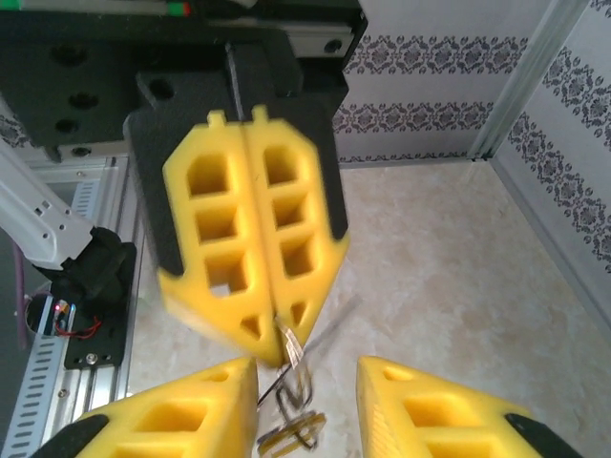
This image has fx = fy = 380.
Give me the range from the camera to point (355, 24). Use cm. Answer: The depth is 12.0 cm.
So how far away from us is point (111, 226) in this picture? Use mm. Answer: 633 mm or so.
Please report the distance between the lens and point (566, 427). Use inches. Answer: I'd say 19.5 in.
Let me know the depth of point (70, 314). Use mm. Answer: About 531 mm from the camera.
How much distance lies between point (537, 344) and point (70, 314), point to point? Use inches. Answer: That's roughly 27.2 in.
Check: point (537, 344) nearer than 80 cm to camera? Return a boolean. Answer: True
